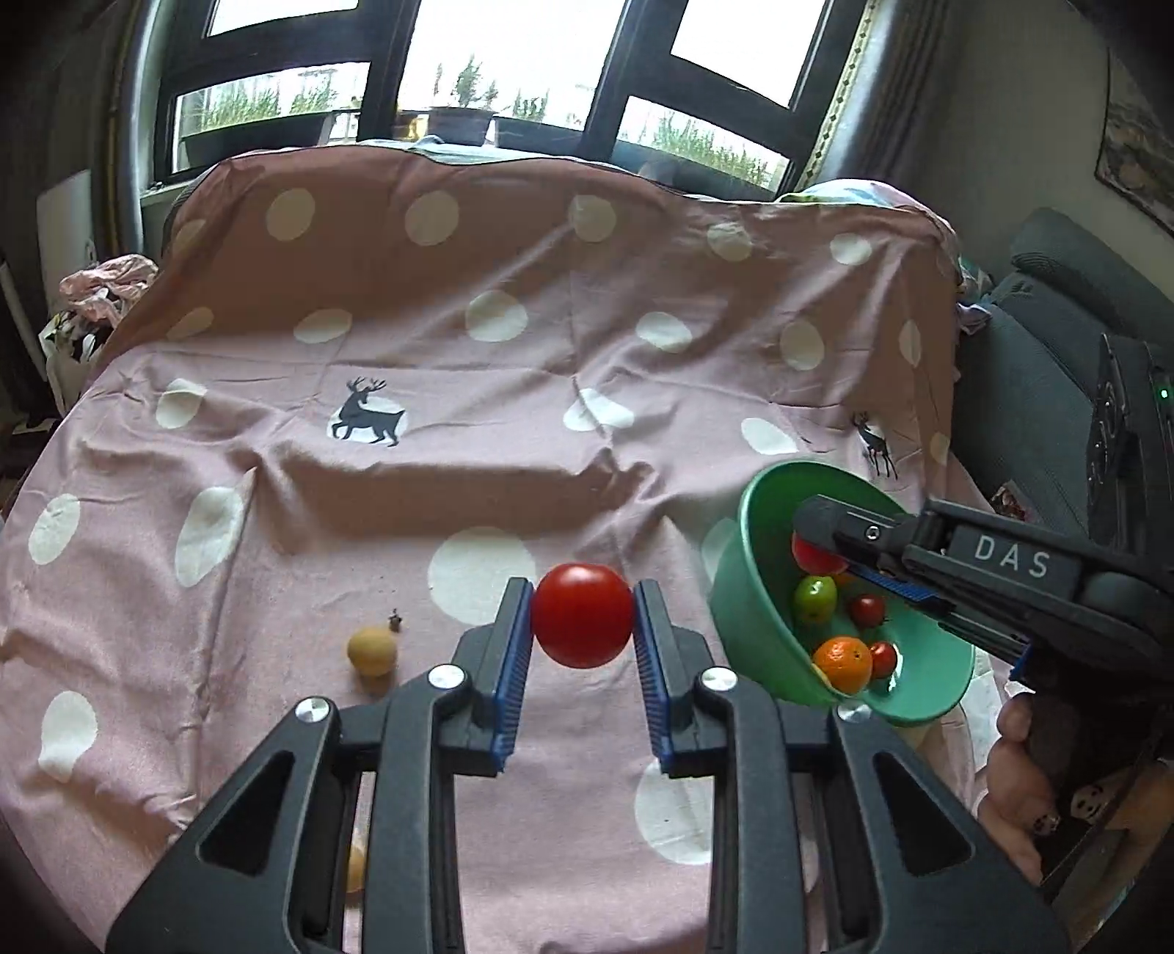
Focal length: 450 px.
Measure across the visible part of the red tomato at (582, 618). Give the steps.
Real size: about 2.8 cm
Edges: (582, 563), (582, 668)
Apparent size = 668 - 563 = 105 px
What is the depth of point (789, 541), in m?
0.325
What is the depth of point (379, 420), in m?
0.339
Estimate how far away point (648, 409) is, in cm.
41.5
